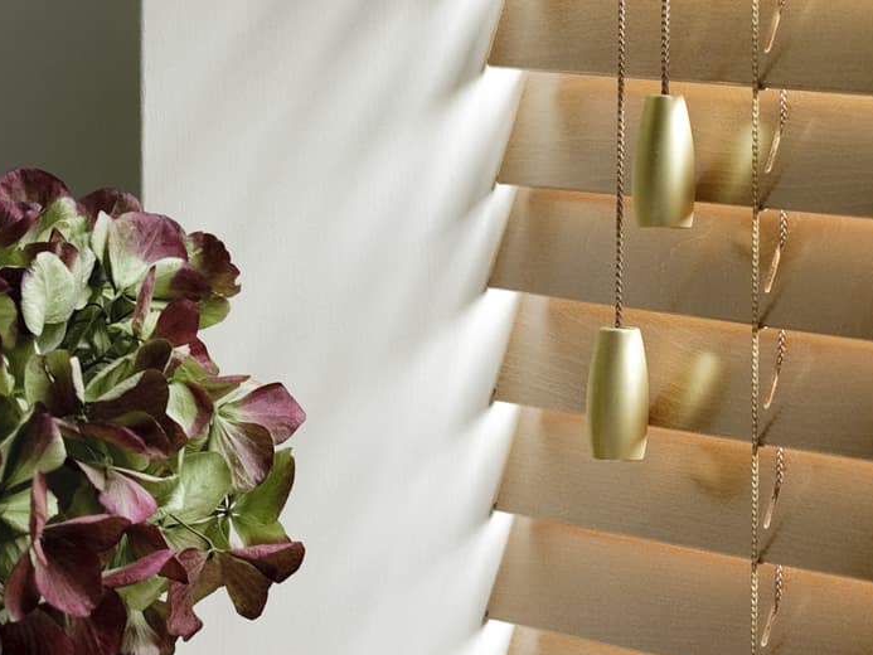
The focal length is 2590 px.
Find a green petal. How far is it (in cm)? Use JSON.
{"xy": [47, 292], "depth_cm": 75.2}
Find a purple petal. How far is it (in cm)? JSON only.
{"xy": [76, 561], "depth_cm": 73.4}
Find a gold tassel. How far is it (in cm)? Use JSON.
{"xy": [617, 394], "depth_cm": 93.7}
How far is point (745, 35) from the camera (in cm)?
95.0
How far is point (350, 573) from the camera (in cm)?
99.5
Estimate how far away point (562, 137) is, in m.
1.020
